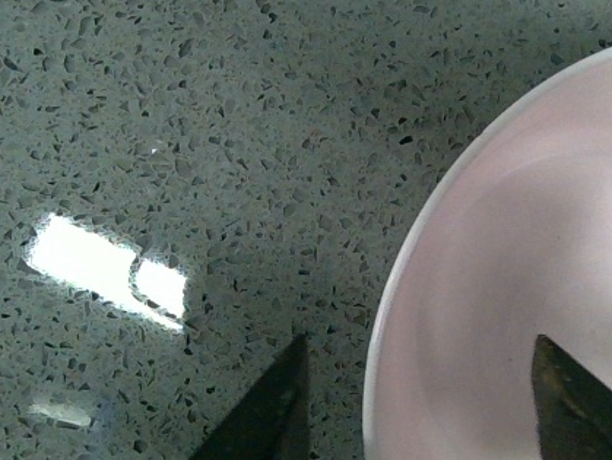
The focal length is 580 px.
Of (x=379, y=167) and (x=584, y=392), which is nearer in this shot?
(x=584, y=392)

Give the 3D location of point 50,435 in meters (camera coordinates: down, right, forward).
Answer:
(0.044, -0.054, 0.130)

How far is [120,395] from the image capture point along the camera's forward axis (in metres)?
0.130

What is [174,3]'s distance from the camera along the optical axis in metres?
0.125

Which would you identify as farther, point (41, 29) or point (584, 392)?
point (41, 29)

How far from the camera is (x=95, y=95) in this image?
12.6cm

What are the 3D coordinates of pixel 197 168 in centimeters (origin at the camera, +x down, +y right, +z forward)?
(-1.3, -2.3, 12.7)

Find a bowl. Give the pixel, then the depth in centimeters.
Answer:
[595,257], 12.6 centimeters

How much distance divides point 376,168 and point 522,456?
73 mm

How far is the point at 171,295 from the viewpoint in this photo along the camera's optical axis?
129mm

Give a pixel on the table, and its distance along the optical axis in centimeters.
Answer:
(114, 53), 12.6 centimeters

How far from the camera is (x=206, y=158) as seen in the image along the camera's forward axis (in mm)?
127

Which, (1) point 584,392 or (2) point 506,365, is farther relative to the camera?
(2) point 506,365

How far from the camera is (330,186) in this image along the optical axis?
0.417ft

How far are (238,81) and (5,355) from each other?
0.076 metres

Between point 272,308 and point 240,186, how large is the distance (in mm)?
28

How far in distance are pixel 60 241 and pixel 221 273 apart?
34 millimetres

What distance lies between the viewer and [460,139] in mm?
127

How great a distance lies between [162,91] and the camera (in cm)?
12.6
